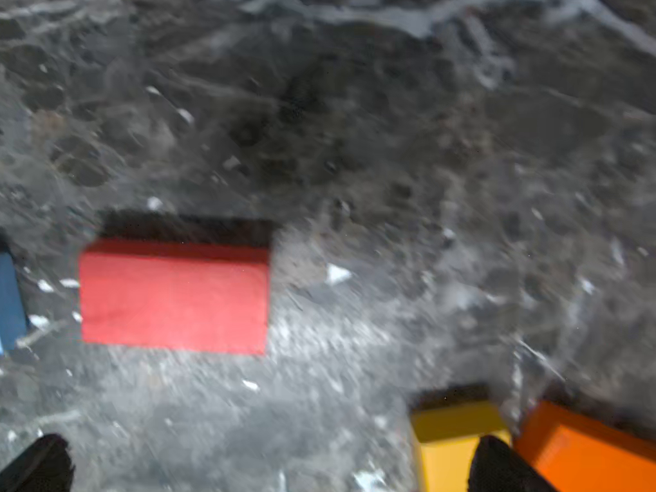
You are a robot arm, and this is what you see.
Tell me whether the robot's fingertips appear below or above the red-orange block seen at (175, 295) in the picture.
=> below
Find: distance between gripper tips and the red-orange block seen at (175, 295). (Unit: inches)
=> approximately 2.1 in
